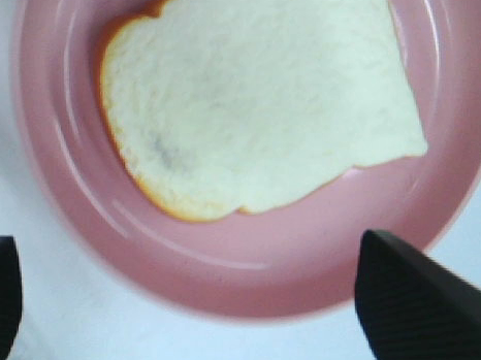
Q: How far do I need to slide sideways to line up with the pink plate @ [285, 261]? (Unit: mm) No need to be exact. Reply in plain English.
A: 47 mm to the right.
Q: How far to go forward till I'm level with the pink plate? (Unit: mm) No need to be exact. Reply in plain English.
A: 101 mm forward.
